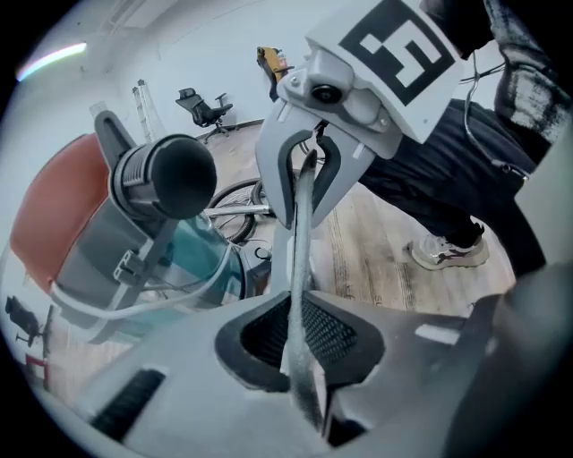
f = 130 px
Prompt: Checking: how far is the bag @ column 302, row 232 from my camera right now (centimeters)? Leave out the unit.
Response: 13

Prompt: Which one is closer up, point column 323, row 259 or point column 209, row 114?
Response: point column 323, row 259

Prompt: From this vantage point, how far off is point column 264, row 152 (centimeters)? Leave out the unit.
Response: 10

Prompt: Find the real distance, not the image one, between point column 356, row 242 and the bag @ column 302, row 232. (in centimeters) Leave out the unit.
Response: 39

